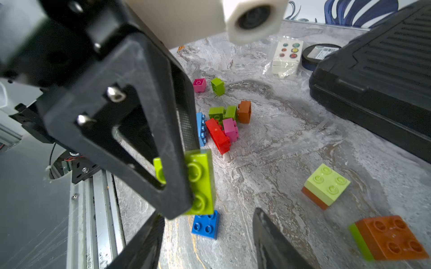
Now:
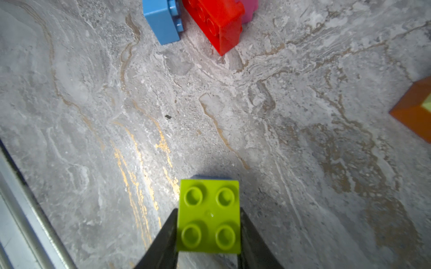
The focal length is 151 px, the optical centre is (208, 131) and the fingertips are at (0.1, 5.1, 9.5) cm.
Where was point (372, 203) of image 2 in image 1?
[292, 241]
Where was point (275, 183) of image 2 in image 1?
[239, 221]
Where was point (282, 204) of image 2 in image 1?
[242, 234]
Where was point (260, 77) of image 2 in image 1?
[238, 165]
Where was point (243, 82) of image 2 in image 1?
[230, 167]
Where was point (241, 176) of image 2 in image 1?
[223, 215]
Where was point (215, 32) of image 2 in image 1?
[218, 145]
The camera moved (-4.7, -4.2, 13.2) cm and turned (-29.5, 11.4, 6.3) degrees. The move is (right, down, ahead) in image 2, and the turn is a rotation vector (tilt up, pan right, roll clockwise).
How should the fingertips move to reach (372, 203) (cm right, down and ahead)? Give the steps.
Match in image 1: (292, 241)
Lens distortion: small
Without the rotation = (292, 241) rotated by (29.5, -11.4, -6.3) degrees = (250, 139)
Disparity in x = 250 - 372 = -122 px
Pixels from centre = 250 - 208 = 42 px
Depth = (focal length * move right - pixels from centre * move ahead) / disparity = (151 * (-4.7) - 42 * 13.2) / (-122) = (-709.7 - 554.4) / (-122) = -1264.1 / (-122) = 10.4 cm
Right of the camera: about 11.3 cm
Down from the camera: about 4.6 cm
Offset = (right, down, depth) - fingertips = (11.3, 4.6, 10.4) - (0.1, 5.1, 9.5) = (11.2, -0.5, 0.9) cm
If I closed now, would that point be between the fingertips? no
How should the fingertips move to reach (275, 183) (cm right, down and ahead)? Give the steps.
Match in image 1: (239, 221)
Lens distortion: small
Without the rotation = (239, 221) rotated by (29.5, -11.4, -6.3) degrees = (210, 132)
Disparity in x = 210 - 275 = -65 px
Pixels from centre = 210 - 208 = 2 px
Depth = (focal length * move right - pixels from centre * move ahead) / disparity = (151 * (-4.7) - 2 * 13.2) / (-65) = (-709.7 - 26.4) / (-65) = -736.1 / (-65) = 11.3 cm
Right of the camera: about 5.0 cm
Down from the camera: about 3.6 cm
Offset = (right, down, depth) - fingertips = (5.0, 3.6, 11.3) - (0.1, 5.1, 9.5) = (4.9, -1.5, 1.8) cm
If I closed now, would that point be between the fingertips? no
